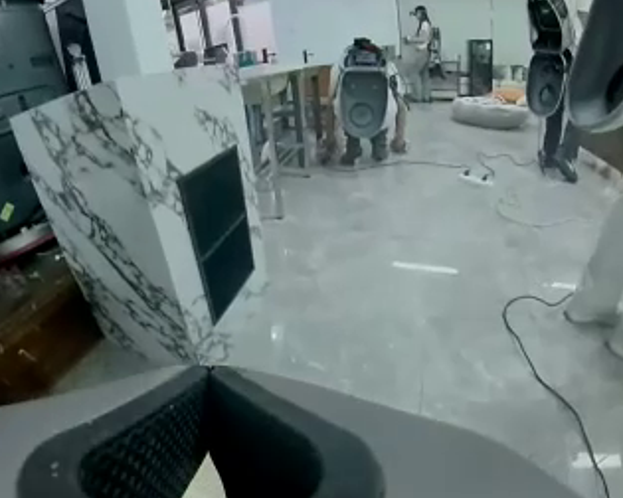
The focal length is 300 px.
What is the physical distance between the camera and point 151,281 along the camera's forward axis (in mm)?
602

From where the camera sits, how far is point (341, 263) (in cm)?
131.3

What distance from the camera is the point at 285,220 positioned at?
65.34 inches

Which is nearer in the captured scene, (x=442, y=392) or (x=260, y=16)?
(x=442, y=392)

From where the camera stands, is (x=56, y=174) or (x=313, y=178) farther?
(x=313, y=178)

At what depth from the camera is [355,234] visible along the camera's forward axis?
4.966 feet

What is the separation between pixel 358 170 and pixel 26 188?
2.09m

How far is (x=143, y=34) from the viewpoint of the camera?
0.83 m

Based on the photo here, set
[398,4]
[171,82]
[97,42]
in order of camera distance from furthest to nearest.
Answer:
[398,4] > [97,42] > [171,82]

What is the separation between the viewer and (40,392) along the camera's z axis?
64.4 cm

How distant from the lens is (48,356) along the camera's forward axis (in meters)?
0.67

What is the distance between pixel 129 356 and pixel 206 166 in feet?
2.28

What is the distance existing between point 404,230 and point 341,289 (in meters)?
0.56

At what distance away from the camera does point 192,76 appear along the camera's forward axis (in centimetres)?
54.1

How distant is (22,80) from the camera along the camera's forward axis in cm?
62.6

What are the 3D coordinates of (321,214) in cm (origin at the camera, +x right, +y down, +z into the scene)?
(5.8, -19.2, 171.1)

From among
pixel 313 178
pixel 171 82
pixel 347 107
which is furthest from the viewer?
pixel 313 178

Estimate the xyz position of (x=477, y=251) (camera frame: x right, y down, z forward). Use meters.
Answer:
(0.747, 0.021, 1.364)

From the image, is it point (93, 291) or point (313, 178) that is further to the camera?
point (313, 178)

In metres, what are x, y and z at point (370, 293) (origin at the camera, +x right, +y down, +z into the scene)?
(0.221, 0.163, 1.154)

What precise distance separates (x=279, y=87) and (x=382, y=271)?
1.21 metres

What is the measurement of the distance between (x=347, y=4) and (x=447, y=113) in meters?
2.58

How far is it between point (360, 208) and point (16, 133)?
1.63 m
